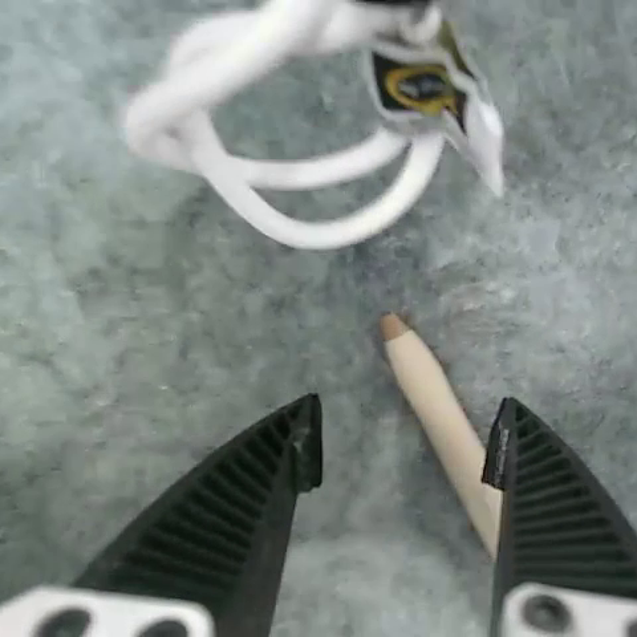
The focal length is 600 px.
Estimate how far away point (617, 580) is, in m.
0.080
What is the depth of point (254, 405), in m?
0.153
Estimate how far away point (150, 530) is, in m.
0.089
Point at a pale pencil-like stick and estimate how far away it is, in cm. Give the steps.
Pixel: (431, 394)
Edge pixels: (429, 441), (468, 421)
Size in pixels = √((468 − 429)² + (441 − 421)²) = 44 px
Physical size ≈ 1.1 cm
Depth = focal length × physical size ÷ size in pixels = 600 × 1.1 ÷ 44 = 15.0 cm
